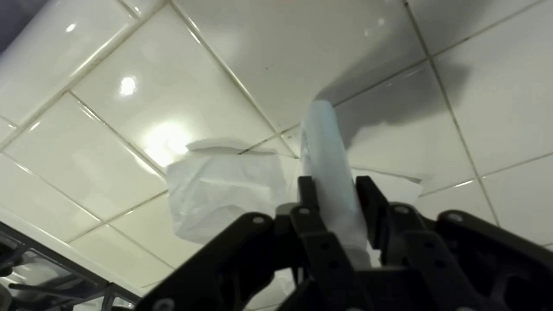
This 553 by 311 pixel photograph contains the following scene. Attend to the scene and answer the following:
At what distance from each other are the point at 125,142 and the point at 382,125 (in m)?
0.209

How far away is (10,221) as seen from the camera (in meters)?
0.367

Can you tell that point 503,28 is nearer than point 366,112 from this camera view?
Yes

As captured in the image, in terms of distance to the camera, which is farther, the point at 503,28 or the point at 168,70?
the point at 168,70

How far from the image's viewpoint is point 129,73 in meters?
0.225

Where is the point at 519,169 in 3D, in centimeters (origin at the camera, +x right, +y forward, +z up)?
(18.5, 24.4, -0.9)

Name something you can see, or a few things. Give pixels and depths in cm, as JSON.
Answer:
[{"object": "glue", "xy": [325, 142], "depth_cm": 18.1}]

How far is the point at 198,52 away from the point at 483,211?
0.882ft

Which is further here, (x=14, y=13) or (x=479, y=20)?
(x=14, y=13)

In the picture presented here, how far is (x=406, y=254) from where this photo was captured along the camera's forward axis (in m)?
0.099

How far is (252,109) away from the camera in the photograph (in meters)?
0.234

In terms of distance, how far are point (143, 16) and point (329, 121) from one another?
0.134m

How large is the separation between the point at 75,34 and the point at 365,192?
8.28 inches

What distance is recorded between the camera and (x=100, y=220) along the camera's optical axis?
345 mm

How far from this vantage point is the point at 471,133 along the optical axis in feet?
0.746

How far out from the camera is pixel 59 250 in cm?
39.9

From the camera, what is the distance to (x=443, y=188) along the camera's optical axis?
10.41 inches

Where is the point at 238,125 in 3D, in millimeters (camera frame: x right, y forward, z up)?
(-31, 244, 25)
